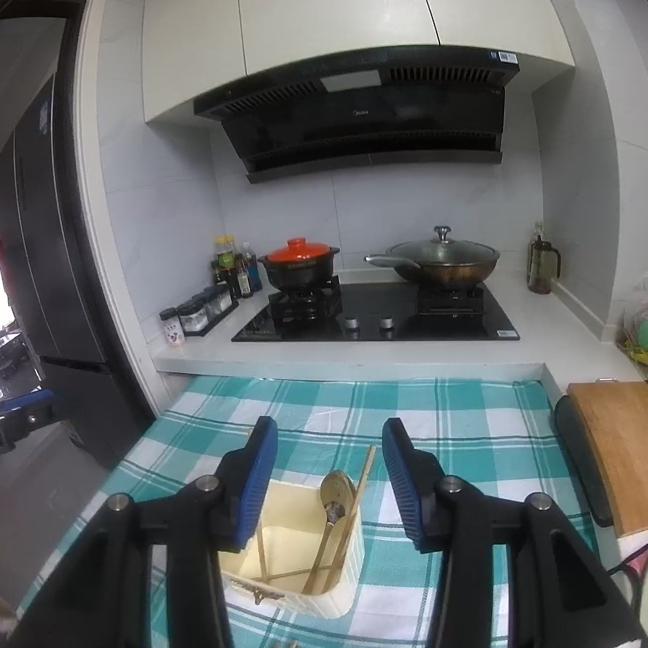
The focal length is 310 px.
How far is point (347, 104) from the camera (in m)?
0.694
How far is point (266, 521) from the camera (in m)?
0.366
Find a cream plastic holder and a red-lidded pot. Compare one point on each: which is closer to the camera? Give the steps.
Cream plastic holder: at (293, 514), depth ≈ 34.0 cm
Red-lidded pot: at (301, 265), depth ≈ 82.2 cm
Comparison: 34.0 < 82.2
Closer: cream plastic holder
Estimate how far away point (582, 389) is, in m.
0.404
